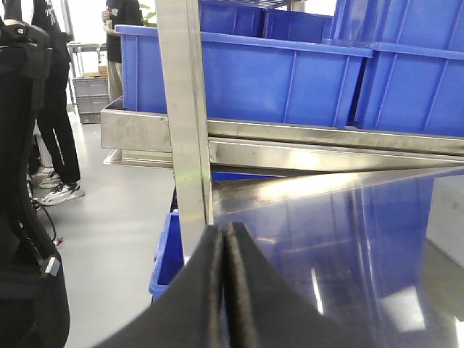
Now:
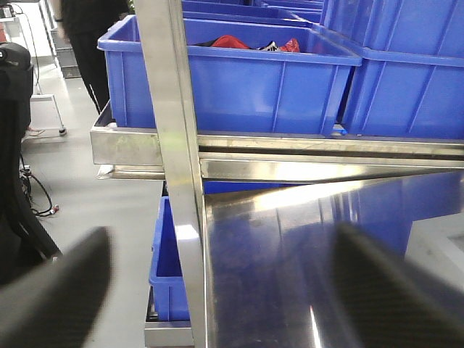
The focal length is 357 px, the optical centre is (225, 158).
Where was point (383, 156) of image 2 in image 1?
[399, 151]
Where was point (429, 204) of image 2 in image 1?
hidden
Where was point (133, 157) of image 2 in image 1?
[141, 141]
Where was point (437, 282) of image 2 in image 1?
on the gripper
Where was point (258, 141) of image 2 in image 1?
[269, 129]
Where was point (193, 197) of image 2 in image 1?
[201, 184]
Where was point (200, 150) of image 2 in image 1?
[209, 135]
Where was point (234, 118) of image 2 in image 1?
[244, 109]
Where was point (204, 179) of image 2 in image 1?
[212, 166]
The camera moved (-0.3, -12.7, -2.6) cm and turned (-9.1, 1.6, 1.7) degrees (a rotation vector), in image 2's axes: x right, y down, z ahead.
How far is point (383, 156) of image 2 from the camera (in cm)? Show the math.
In image 1: (399, 151)
Lens distortion: small
Corrected for the turn = (399, 151) rotated by (9.1, -1.6, -1.7) degrees = (389, 89)
Disparity in y = 89 - 156 = -67 px
Pixels from centre = 89 - 158 = -69 px
Depth = (focal length · move down - pixels from centre · move ahead) / disparity = (357 · (-12.7) - (-69) · (-2.6)) / (-67) = (-4533.9 - 179.4) / (-67) = -4713.3 / (-67) = 70.3 cm
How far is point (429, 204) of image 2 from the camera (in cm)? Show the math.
In image 1: hidden, so can't triangulate
Estimated depth ≈ 59.4 cm
